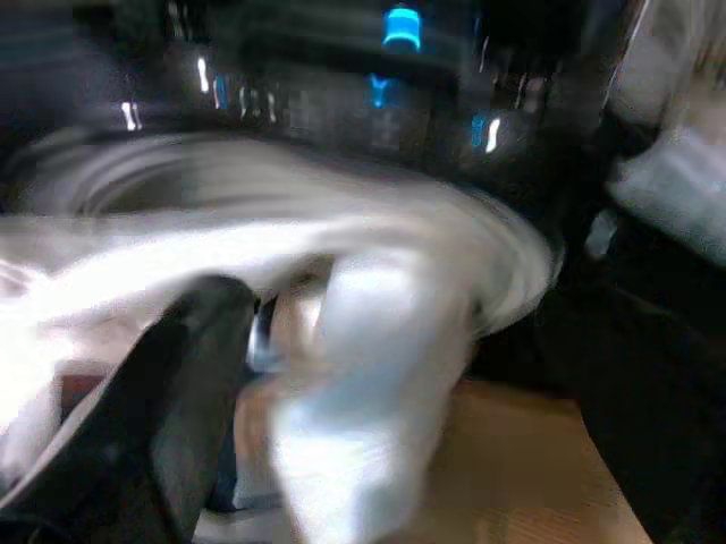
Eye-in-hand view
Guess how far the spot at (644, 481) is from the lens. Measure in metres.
0.069 metres
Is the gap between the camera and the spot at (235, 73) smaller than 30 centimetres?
No
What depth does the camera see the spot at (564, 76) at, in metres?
0.386 metres
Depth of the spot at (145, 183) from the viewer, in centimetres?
47.5 centimetres
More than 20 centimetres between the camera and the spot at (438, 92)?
Yes
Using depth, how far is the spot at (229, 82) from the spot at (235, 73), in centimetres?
1.3 centimetres
